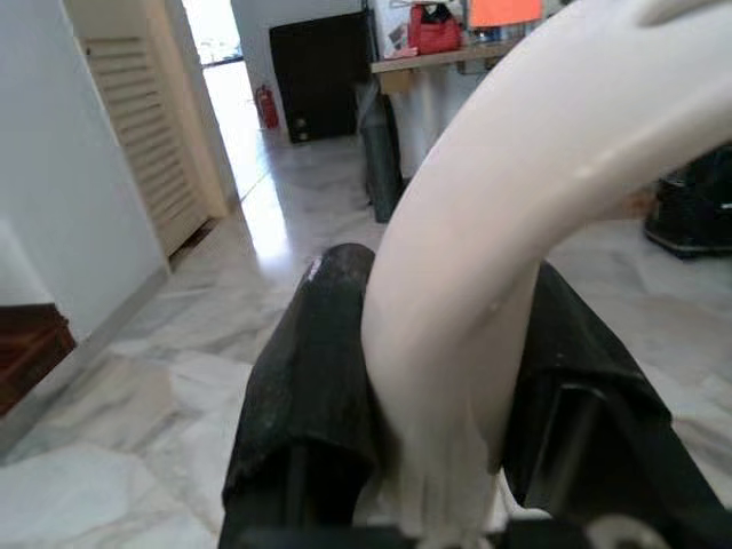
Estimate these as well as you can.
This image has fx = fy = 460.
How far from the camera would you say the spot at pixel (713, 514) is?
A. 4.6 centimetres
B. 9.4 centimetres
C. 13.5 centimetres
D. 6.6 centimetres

D. 6.6 centimetres

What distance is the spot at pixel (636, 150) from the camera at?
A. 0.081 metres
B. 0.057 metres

B. 0.057 metres

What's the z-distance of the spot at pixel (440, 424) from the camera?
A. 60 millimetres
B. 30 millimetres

A. 60 millimetres

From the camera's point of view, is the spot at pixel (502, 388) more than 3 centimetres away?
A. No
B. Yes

B. Yes

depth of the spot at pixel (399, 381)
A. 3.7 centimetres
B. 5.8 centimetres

B. 5.8 centimetres

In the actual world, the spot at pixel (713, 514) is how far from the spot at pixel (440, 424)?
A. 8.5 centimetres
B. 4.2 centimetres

B. 4.2 centimetres

